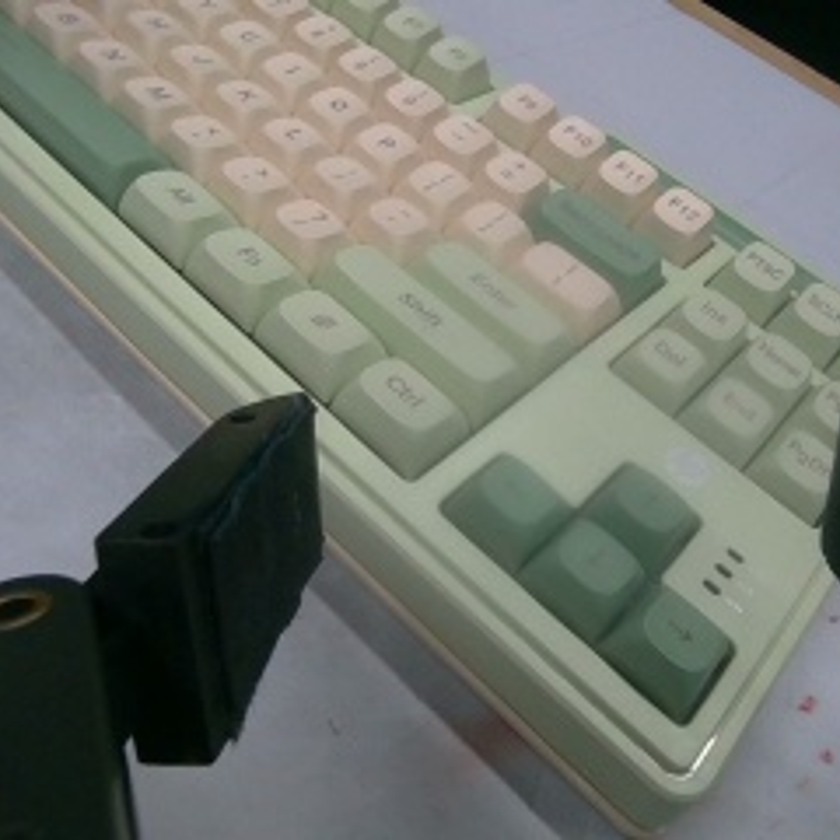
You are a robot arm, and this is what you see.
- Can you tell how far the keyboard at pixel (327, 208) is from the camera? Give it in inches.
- Approximately 7 inches.
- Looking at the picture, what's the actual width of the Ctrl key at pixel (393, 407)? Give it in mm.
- Approximately 22 millimetres.
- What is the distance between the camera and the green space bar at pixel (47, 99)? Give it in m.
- Approximately 0.18 metres.
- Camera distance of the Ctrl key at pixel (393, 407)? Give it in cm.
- Approximately 15 centimetres.
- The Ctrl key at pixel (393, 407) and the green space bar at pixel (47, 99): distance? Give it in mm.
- Approximately 116 millimetres.
